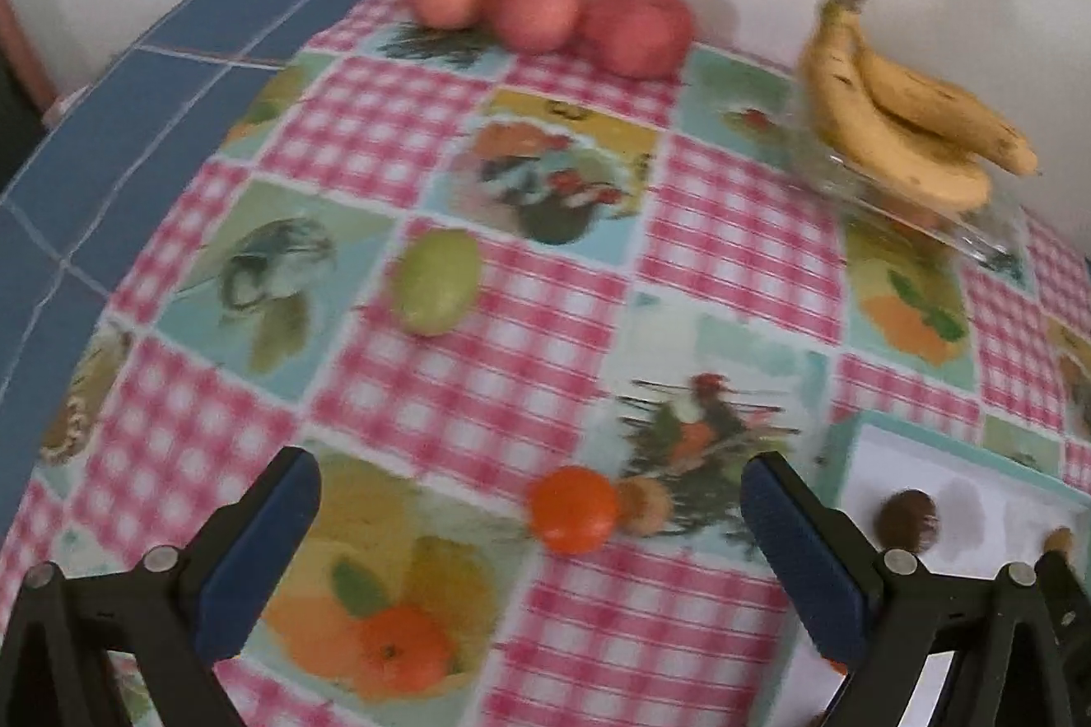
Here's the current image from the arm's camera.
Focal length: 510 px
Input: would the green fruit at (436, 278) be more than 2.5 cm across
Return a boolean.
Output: True
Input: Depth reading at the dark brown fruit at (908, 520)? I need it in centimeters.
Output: Approximately 16.7 cm.
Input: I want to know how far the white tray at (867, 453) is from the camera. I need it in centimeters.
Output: Approximately 20.8 cm.
